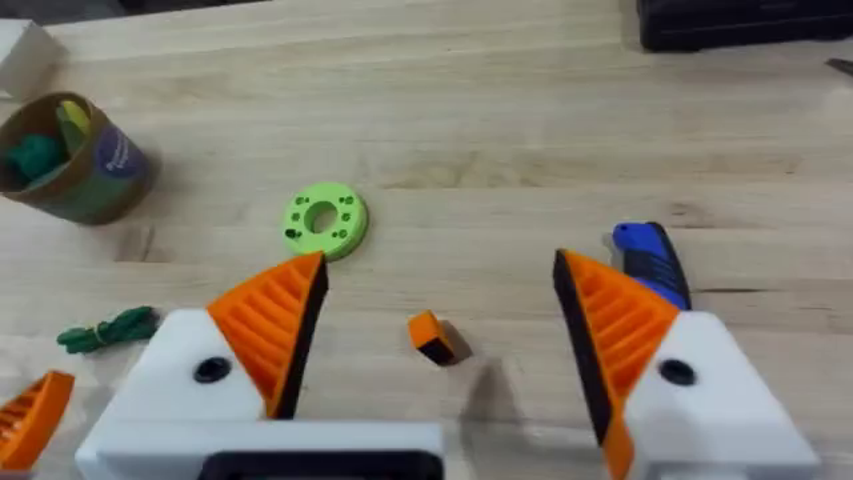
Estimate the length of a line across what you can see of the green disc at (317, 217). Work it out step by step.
Real size ~ 9.1 cm
Endpoints: (285, 211), (365, 228)
Size in the image = sqrt((365 - 285)**2 + (228 - 211)**2) = 82 px
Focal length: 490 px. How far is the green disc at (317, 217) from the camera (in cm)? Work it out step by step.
Depth = focal length * real size / size in the image = 490 * 9.1 / 82 = 54.4 cm
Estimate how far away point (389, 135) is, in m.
0.56
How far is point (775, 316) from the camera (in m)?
0.40
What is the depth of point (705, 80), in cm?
50.2
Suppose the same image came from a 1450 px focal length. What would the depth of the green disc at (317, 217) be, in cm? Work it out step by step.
Depth = focal length * real size / size in the image = 1450 * 9.1 / 82 = 160.9 cm
